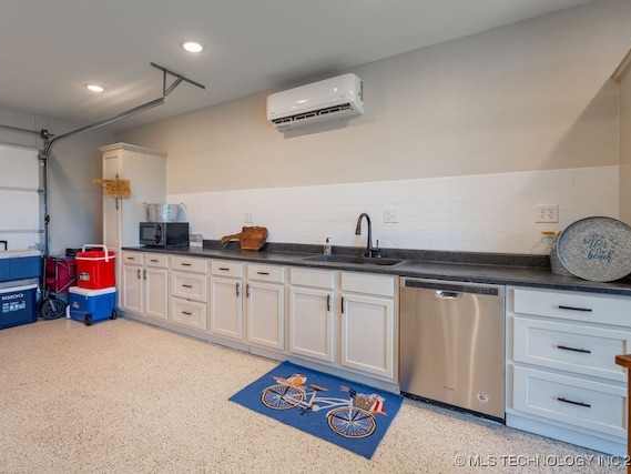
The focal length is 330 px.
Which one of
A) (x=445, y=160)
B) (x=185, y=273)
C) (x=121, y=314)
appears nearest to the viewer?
(x=445, y=160)

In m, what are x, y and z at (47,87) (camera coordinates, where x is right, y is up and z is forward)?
(-2.84, 1.58, 3.33)

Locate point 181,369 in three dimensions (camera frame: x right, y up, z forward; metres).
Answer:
(-1.08, -1.06, 2.57)

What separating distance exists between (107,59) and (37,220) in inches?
102

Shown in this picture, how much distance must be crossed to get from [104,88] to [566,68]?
4.12 m

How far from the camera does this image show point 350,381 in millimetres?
2459

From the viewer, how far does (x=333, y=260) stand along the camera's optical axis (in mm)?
3022

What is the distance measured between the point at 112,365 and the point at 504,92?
12.0 ft

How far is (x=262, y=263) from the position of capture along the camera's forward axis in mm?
2735

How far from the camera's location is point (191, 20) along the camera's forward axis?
2289mm

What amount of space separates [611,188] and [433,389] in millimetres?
1703

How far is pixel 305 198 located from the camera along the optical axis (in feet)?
10.7

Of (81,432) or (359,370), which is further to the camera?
(359,370)

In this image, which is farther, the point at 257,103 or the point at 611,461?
the point at 257,103

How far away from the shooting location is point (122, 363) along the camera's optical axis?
264cm

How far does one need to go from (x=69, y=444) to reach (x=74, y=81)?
3308 mm

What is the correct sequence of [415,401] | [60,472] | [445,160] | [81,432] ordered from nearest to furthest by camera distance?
1. [60,472]
2. [81,432]
3. [415,401]
4. [445,160]

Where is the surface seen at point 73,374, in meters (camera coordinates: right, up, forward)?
(-1.86, -1.05, 2.42)

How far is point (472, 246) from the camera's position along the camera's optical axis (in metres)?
2.52

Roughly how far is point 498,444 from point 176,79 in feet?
12.7

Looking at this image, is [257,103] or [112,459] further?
[257,103]

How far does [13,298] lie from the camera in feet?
11.5

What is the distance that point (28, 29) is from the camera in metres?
2.34
